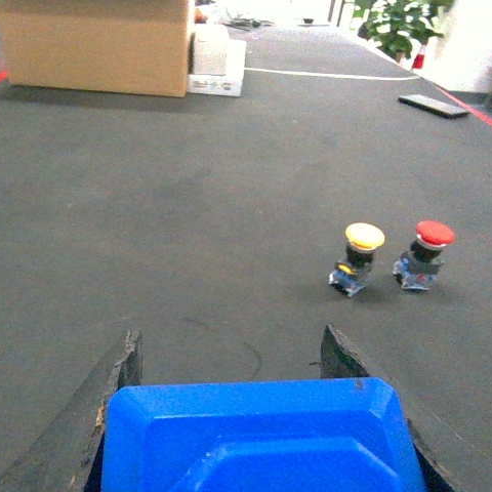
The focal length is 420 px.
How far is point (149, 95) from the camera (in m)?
1.054
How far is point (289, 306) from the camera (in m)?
0.460
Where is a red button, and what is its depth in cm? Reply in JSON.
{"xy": [436, 233], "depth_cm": 45.0}
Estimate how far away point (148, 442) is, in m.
0.061
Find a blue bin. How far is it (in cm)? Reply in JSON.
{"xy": [208, 445], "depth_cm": 6.0}
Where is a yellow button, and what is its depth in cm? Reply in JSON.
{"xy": [365, 236], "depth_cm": 44.1}
